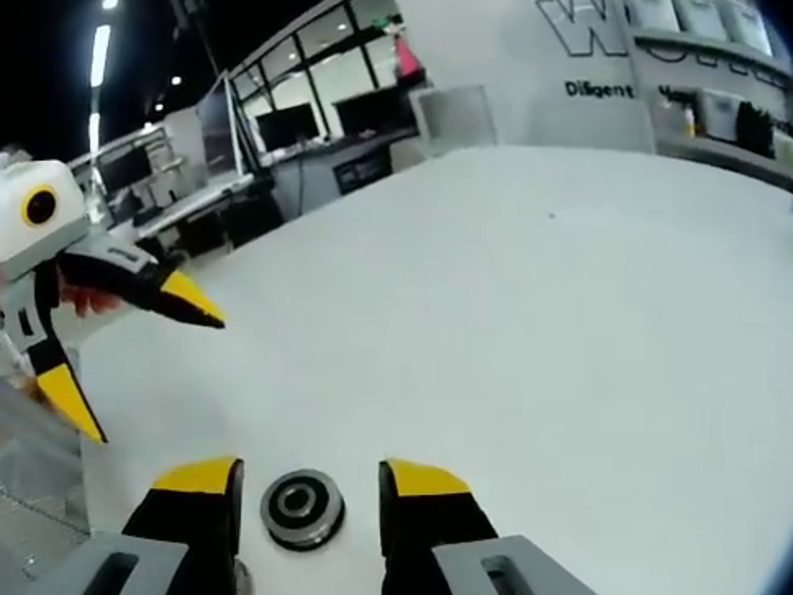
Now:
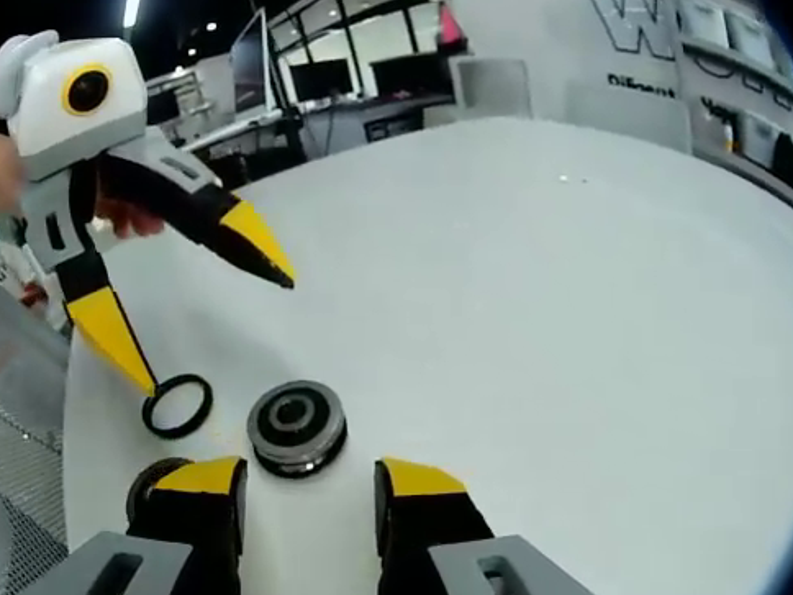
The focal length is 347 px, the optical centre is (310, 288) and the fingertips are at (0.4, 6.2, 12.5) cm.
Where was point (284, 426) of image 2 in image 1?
[291, 513]
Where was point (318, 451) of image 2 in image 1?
[323, 529]
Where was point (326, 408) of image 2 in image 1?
[326, 495]
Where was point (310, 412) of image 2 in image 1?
[312, 499]
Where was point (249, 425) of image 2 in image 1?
[262, 510]
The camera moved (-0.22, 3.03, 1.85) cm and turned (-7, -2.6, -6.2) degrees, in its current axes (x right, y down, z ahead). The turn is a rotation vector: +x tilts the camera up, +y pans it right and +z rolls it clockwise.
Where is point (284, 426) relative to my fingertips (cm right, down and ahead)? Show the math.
In image 1: (291, 513)
Lens distortion: too large to triangulate
Estimated depth ≈ 13.4 cm
Right of the camera ≈ -1.1 cm
Down from the camera ≈ 5.7 cm
Offset = (right, down, depth) − fingertips = (-1.1, 5.7, 13.4) − (0.4, 6.2, 12.5) = (-1.5, -0.5, 0.9) cm
Between the fingers? maybe
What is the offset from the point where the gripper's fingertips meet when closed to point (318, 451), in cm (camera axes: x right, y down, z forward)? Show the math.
In image 1: (323, 529)
Lens distortion: too large to triangulate
Estimated depth ≈ 12.7 cm
Right of the camera ≈ 0.3 cm
Down from the camera ≈ 6.5 cm
Offset = (right, down, depth) − fingertips = (0.3, 6.5, 12.7) − (0.4, 6.2, 12.5) = (-0.1, 0.3, 0.2) cm
Between the fingers? yes
